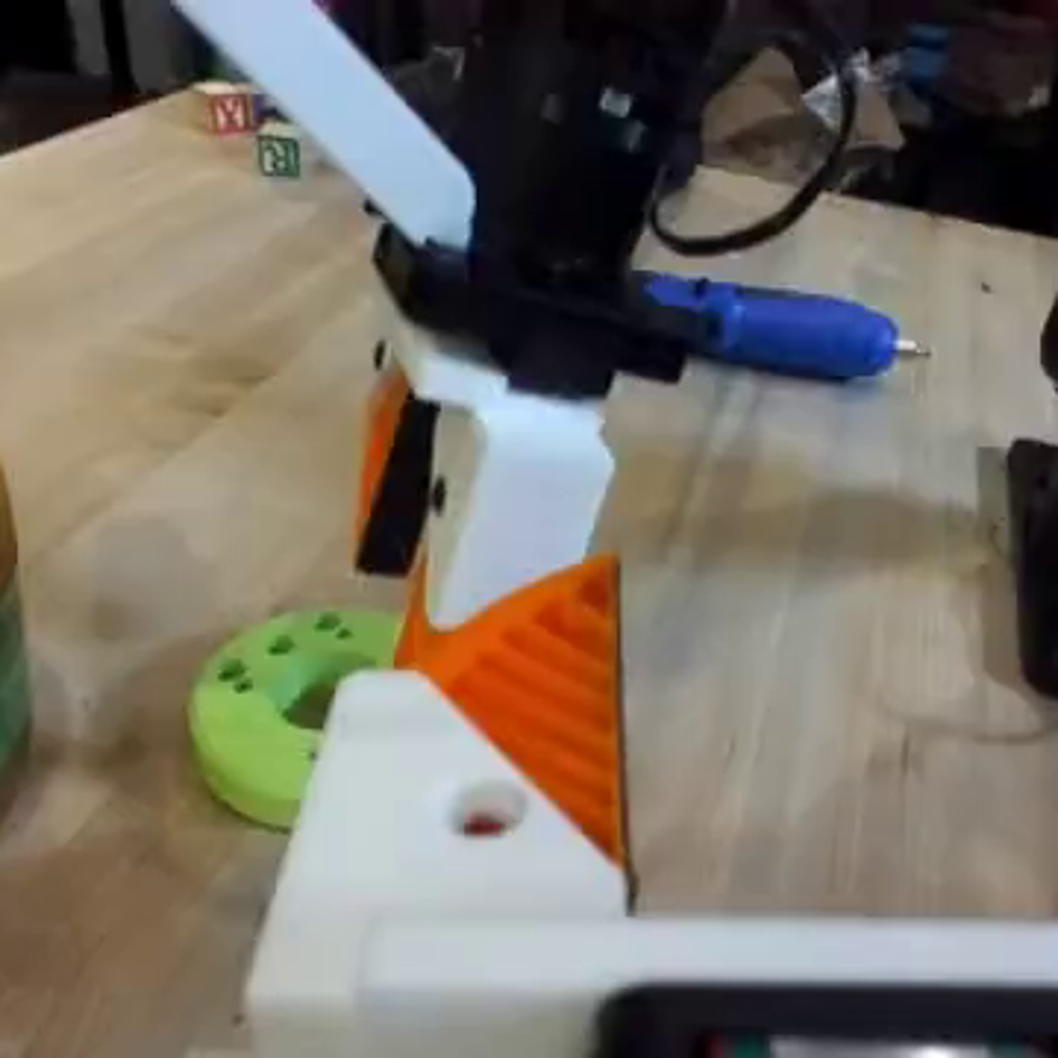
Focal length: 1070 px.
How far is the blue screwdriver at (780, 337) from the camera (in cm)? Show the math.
Physical size ≈ 4.7 cm
Opposite edges: (776, 372), (787, 290)
Size in pixels = √((787 - 776)² + (372 - 290)²) = 83 px
Depth = focal length × physical size / size in pixels = 1070 × 4.7 / 83 = 60.6 cm
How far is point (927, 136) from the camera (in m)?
1.89
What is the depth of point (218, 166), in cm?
79.2
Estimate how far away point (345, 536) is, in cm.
45.6
